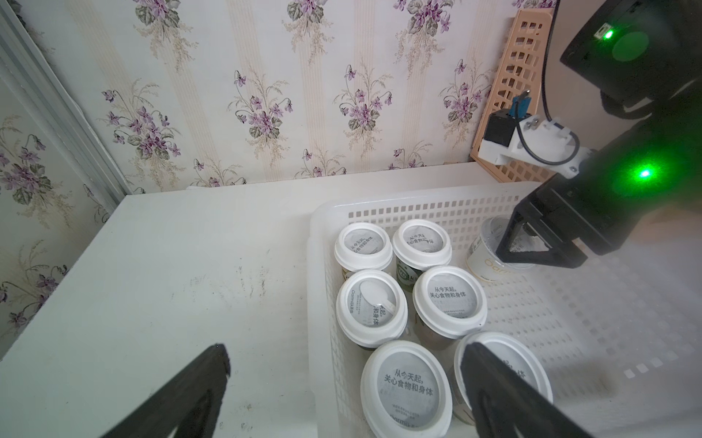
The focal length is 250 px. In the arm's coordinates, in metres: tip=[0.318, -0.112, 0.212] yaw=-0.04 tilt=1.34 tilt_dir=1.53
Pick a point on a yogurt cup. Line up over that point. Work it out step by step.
Yogurt cup: pixel (406, 391)
Where the gripper would land: (346, 427)
Error right in the picture ~ 0.047 m
Error up in the picture ~ 0.025 m
Picture right, in the arm's axes = (cos(yaw), sin(yaw)) = (cos(-0.04), sin(-0.04)) = (0.999, -0.040)
Picture up, in the arm's axes = (-sin(yaw), cos(yaw)) = (0.040, 0.999)
Move = error right * picture right + error up * picture up = 0.047 * (0.999, -0.040) + 0.025 * (0.040, 0.999) = (0.048, 0.023) m
New position = tip + move = (0.318, -0.112) + (0.048, 0.023) = (0.366, -0.089) m
Distance to move = sqrt(0.048**2 + 0.023**2) = 0.053 m
Already lined up (within 0.02 m)? 0.053 >= 0.02, so no
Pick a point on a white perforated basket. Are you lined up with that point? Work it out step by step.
White perforated basket: pixel (605, 320)
Where the gripper would land: (346, 427)
Error right in the picture ~ 0.295 m
Error up in the picture ~ 0.101 m
Picture right, in the arm's axes = (cos(yaw), sin(yaw)) = (cos(-0.04), sin(-0.04)) = (0.999, -0.040)
Picture up, in the arm's axes = (-sin(yaw), cos(yaw)) = (0.040, 0.999)
Move = error right * picture right + error up * picture up = 0.295 * (0.999, -0.040) + 0.101 * (0.040, 0.999) = (0.299, 0.089) m
New position = tip + move = (0.318, -0.112) + (0.299, 0.089) = (0.617, -0.023) m
Distance to move = sqrt(0.299**2 + 0.089**2) = 0.312 m
Lined up (within 0.02 m)? 0.312 >= 0.02, so no
